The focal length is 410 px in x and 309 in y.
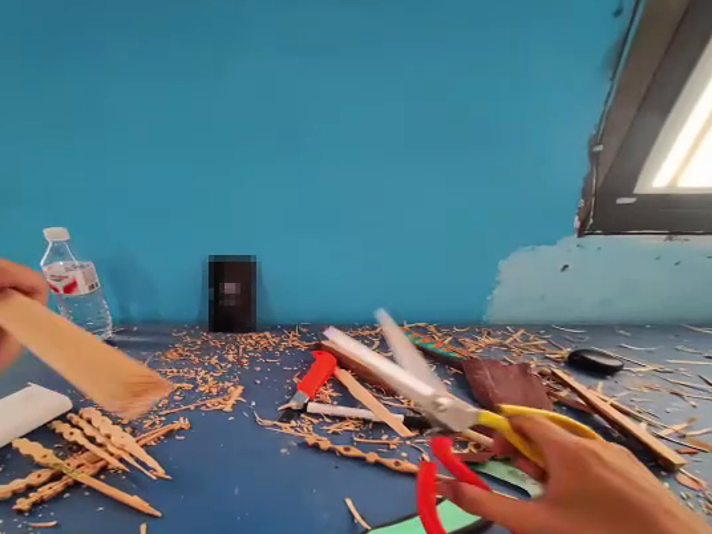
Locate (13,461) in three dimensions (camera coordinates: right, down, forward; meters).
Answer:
(-0.339, 0.249, 0.305)

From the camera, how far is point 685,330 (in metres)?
0.88

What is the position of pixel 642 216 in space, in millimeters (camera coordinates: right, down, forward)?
(440, -85, 809)

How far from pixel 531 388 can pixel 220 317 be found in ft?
1.55

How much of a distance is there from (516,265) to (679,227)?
0.26 m

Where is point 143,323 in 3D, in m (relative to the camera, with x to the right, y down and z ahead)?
(-0.379, 0.129, 0.674)

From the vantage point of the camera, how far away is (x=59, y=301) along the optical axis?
53.8 cm

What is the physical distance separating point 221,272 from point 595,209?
600 mm

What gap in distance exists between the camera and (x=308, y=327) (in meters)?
0.70

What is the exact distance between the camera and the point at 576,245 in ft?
2.64

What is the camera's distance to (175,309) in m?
0.69

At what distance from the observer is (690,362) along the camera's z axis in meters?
0.72

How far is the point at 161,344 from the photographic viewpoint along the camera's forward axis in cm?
59.9

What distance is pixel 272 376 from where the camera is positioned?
0.52m

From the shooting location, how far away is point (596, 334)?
0.80m
